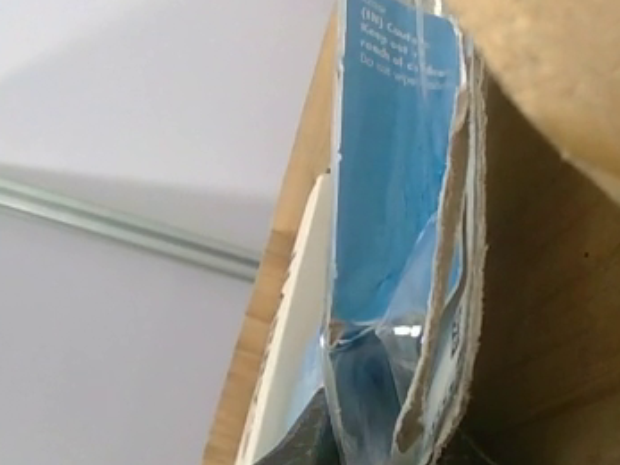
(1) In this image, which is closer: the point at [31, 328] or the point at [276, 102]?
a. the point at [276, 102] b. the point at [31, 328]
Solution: a
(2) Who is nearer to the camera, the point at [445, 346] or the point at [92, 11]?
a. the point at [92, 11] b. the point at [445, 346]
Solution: b
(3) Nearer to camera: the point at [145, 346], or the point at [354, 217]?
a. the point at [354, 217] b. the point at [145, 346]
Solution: a
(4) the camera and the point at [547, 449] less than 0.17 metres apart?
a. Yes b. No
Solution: a
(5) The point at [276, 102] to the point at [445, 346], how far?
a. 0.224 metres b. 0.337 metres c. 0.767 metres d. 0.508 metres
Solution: d
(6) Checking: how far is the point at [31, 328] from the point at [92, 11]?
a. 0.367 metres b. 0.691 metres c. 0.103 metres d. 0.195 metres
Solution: a
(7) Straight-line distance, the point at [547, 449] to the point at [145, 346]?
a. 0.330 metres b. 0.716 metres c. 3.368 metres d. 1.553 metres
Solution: b
